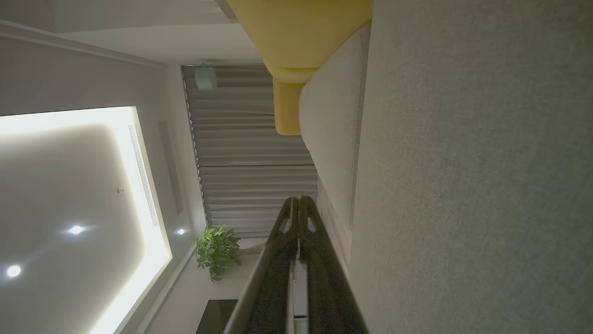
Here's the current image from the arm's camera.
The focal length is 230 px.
Prompt: Range to the spot at 544,97? Tell me briefly.
Response: 0.10 m.

Prompt: Could you work out the distance between the potted plant at 217,252 and the spot at 251,153? Tell me briefly.
Response: Close to 1.65 m.

Prompt: Checking: how far is the spot at 106,191 from the spot at 204,156? Tell me briefly.
Response: Around 1.53 m, point to point.

Prompt: Would the spot at 124,164 be farther from the viewpoint than the potted plant at 217,252?
Response: no

Prompt: please estimate depth for the spot at 251,153
Tell me briefly.
Response: It's roughly 3.82 m from the lens.

